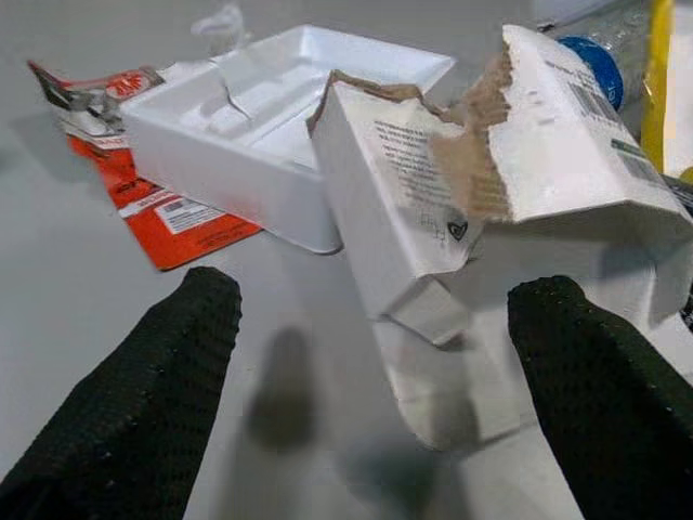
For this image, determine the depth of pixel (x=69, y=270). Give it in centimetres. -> Depth: 15.3 centimetres.
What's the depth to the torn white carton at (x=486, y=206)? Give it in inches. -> The camera is 3.5 inches from the torn white carton at (x=486, y=206).
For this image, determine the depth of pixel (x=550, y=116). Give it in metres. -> About 0.101 metres from the camera.
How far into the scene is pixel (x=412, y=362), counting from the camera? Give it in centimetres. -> Estimated at 10.7 centimetres.
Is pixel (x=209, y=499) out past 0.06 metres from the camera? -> Yes.
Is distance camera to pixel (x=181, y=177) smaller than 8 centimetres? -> No.
